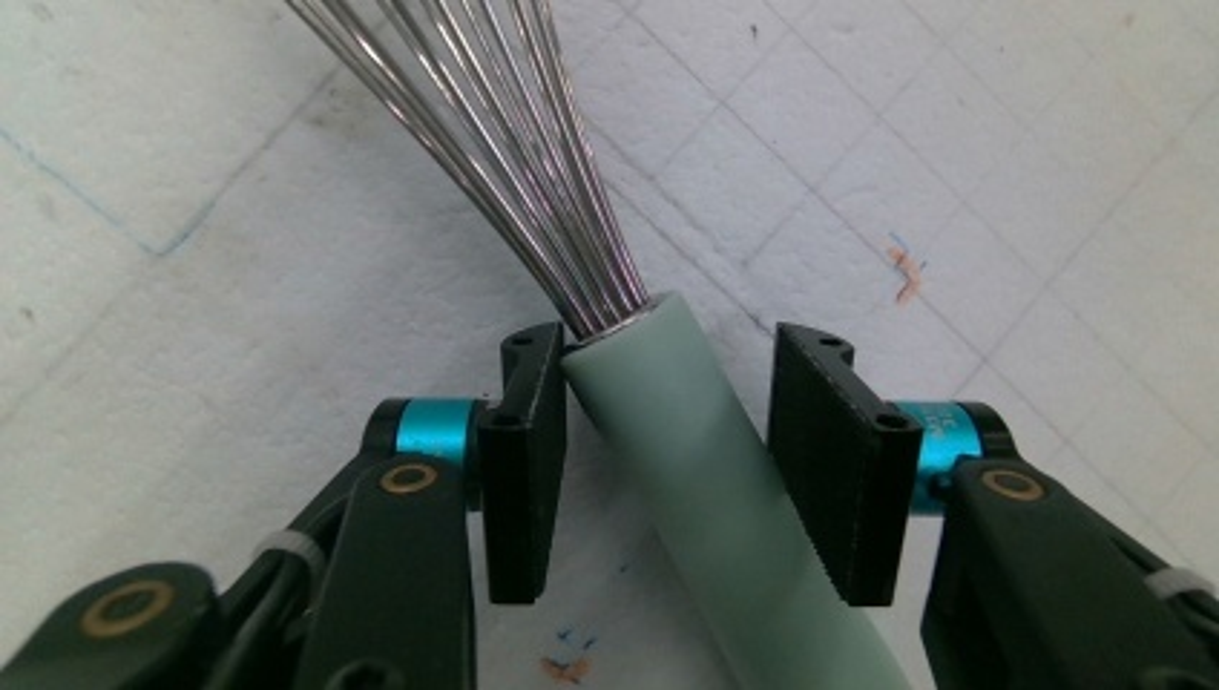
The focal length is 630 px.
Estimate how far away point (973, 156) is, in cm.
12.1
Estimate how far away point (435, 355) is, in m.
0.113
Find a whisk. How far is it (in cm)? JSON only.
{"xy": [467, 79], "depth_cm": 8.9}
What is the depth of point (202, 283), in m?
0.109
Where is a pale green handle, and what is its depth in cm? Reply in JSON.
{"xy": [800, 642], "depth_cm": 8.4}
